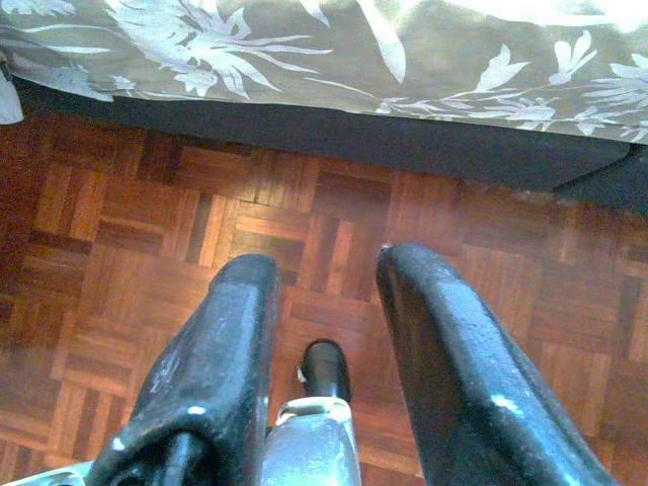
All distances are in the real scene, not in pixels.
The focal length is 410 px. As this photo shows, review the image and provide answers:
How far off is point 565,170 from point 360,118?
0.956 feet

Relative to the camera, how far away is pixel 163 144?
72.7 cm

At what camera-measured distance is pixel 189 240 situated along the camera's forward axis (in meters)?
0.71

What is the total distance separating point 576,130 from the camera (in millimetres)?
420

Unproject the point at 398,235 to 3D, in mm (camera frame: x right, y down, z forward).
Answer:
(127, -7, 684)

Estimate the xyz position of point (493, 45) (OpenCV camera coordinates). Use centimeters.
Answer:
(13.4, -15.2, 31.5)

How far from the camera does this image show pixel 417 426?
7.6 centimetres

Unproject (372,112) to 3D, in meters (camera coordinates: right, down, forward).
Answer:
(0.054, -0.137, 0.440)

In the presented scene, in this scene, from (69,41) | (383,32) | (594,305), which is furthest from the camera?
(594,305)

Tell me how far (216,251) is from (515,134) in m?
0.49

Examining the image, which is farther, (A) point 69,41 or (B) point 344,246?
(B) point 344,246

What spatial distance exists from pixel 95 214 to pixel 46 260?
0.12m

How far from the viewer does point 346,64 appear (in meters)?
0.37

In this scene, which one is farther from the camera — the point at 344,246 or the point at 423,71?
the point at 344,246

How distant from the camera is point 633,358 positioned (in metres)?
0.66

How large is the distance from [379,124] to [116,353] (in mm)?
590

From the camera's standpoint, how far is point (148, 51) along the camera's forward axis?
0.41m

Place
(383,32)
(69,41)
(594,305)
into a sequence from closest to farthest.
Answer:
(383,32) < (69,41) < (594,305)

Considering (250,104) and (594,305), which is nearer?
(250,104)

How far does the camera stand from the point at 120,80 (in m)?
0.47

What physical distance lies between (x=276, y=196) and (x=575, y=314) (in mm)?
533

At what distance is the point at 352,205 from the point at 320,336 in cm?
22.7

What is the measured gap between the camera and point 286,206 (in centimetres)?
70.3
